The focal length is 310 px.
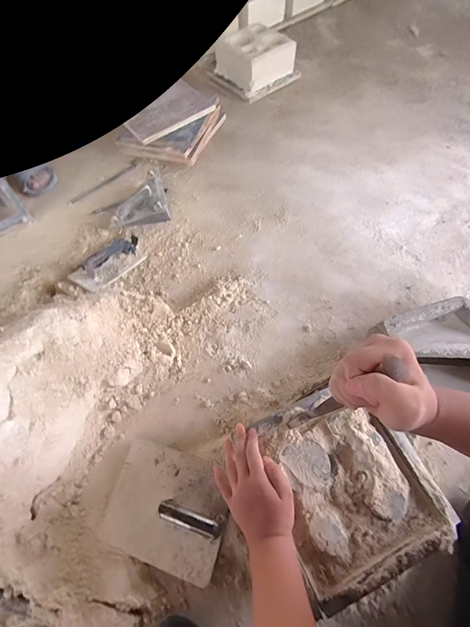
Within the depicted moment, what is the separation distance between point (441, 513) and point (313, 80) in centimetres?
124.9

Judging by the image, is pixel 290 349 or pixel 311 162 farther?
pixel 311 162

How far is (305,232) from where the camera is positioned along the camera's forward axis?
0.77 meters

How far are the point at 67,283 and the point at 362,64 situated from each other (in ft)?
3.96

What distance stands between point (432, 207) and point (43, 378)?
0.94 metres

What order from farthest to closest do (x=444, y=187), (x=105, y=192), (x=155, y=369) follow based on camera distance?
(x=105, y=192), (x=444, y=187), (x=155, y=369)

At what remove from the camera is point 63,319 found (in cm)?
56.6

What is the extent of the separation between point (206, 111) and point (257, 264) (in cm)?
48.4

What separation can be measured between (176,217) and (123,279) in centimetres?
22.7

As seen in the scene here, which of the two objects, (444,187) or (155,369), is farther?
(444,187)

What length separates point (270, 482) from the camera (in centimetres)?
40.5

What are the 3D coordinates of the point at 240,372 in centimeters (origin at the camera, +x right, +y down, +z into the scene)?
(1.2, 12.1, 63.3)

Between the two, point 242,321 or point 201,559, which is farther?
point 242,321

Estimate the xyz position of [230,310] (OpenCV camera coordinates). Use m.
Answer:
(-0.010, -0.006, 0.705)

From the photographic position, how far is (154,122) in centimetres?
89.4

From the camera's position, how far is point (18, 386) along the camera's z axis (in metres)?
0.51

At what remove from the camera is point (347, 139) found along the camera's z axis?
0.89 meters

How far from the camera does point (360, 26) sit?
117.5 centimetres

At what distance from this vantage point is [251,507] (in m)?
0.39

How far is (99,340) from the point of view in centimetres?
59.8

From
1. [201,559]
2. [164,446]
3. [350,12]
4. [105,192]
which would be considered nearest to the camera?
[201,559]

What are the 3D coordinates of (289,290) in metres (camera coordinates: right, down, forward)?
(0.126, -0.053, 0.718)

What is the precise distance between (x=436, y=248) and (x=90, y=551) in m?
0.94
